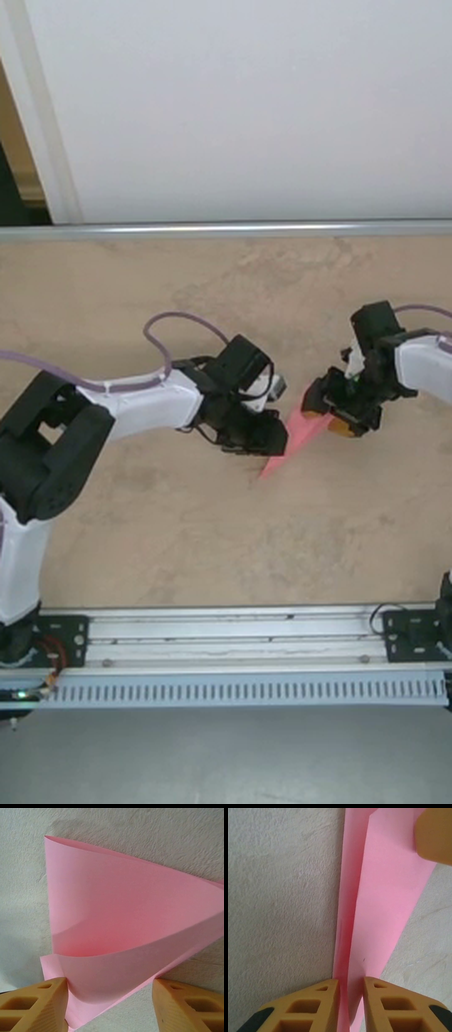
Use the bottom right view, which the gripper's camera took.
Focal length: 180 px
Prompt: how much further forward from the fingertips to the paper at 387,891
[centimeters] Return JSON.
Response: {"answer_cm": 2.1}

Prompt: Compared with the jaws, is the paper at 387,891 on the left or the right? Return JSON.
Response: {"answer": "right"}

